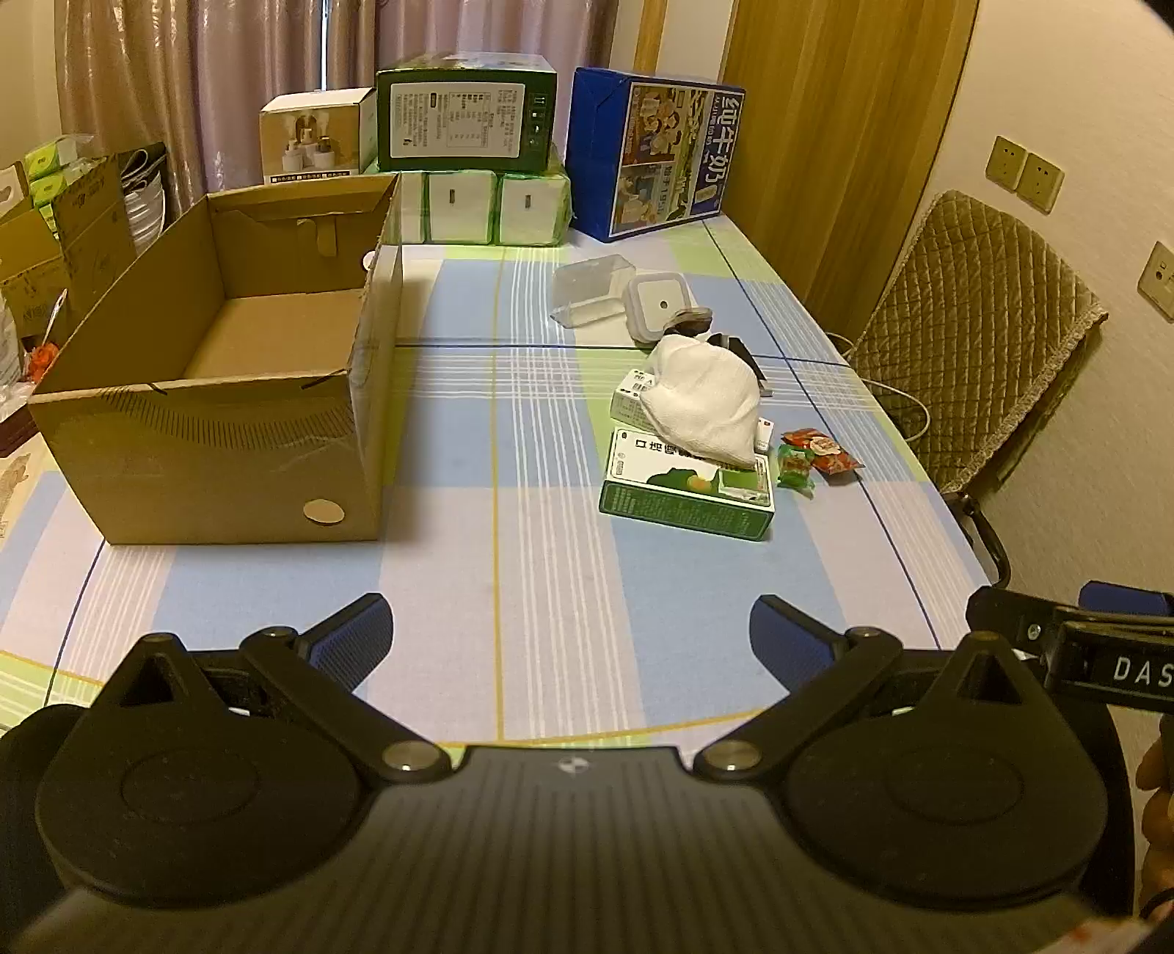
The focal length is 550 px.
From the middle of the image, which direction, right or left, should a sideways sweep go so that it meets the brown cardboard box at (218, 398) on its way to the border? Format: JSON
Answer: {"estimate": "left"}
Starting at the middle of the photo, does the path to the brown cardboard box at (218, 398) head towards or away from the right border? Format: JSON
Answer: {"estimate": "away from"}
